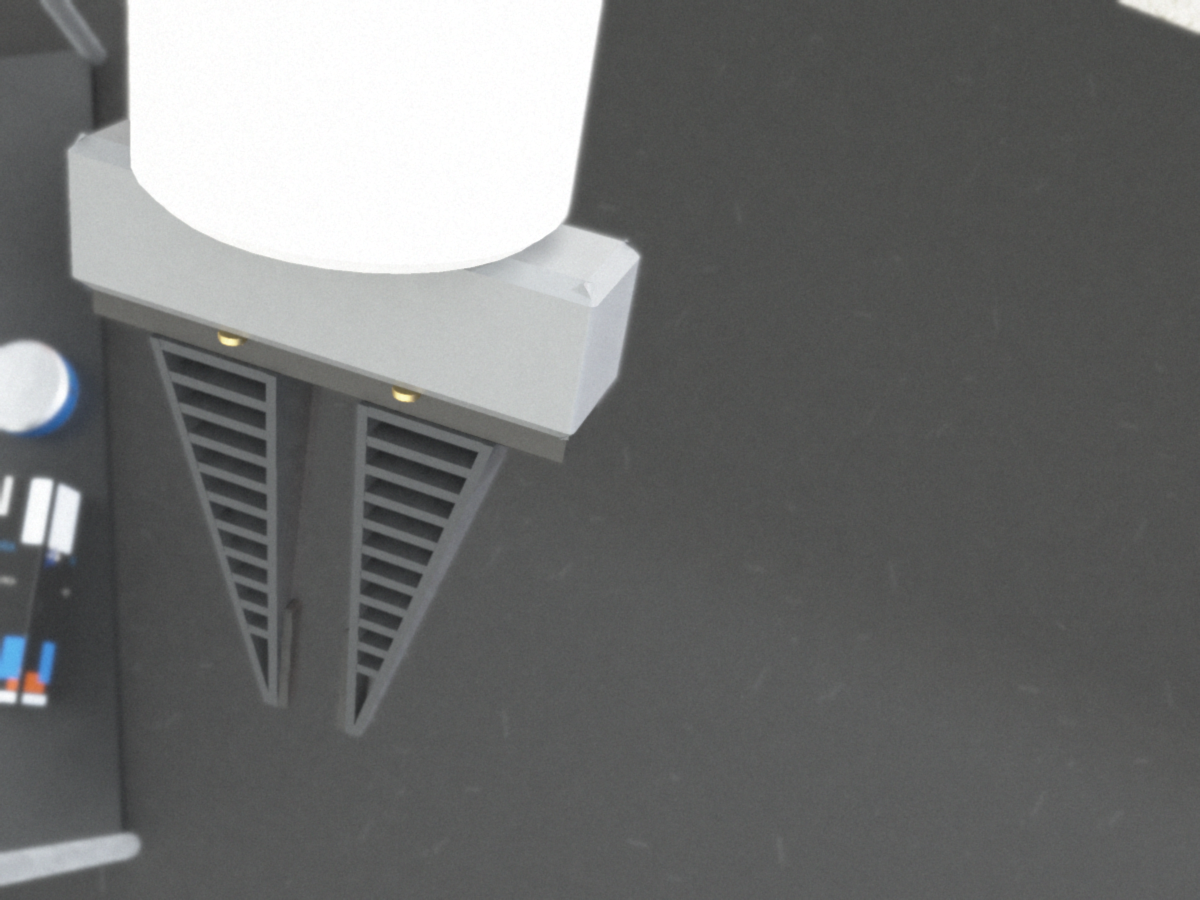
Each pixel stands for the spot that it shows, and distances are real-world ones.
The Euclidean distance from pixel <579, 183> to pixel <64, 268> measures 0.50 m.
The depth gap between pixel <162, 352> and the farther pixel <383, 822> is 0.98 m.
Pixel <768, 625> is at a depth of 1.27 m.
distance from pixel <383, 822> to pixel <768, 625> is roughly 0.39 m
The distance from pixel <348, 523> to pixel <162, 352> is 1.06 m.
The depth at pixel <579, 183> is 1.37 m.
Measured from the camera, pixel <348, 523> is 1.30 m away.
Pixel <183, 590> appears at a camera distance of 1.28 m.
